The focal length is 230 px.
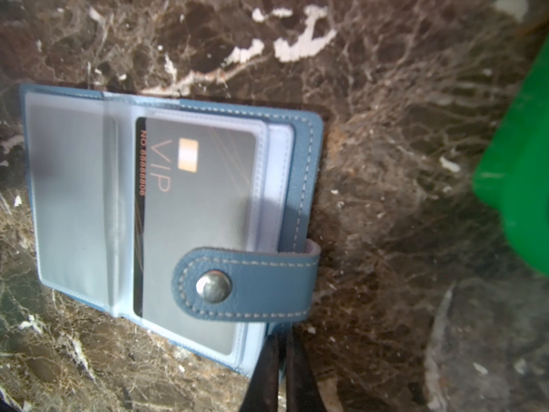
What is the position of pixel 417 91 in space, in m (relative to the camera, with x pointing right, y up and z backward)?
(0.044, 0.033, -0.071)

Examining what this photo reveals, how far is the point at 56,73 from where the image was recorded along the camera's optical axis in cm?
12.4

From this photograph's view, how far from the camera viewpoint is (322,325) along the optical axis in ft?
0.293

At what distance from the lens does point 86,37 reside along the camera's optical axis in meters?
0.114

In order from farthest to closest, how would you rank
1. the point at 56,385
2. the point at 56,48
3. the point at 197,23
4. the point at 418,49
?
the point at 56,385, the point at 56,48, the point at 197,23, the point at 418,49

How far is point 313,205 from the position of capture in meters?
0.085

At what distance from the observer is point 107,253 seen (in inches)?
4.43

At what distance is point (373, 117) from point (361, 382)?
92mm

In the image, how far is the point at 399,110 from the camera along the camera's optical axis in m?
0.073

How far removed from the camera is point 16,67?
5.29 inches

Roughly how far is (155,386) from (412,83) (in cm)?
17.8

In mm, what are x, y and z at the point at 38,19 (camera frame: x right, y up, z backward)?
(-119, 88, -124)

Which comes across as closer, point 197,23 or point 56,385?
point 197,23

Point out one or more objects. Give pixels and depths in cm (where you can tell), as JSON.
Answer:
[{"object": "green tray", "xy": [542, 143]}, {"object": "black VIP credit card", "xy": [200, 214], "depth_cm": 9.1}]

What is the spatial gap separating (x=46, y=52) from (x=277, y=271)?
0.525 feet

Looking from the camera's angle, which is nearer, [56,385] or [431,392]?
[431,392]

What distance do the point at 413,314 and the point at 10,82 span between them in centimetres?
23.0

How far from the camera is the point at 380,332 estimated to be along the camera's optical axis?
82mm
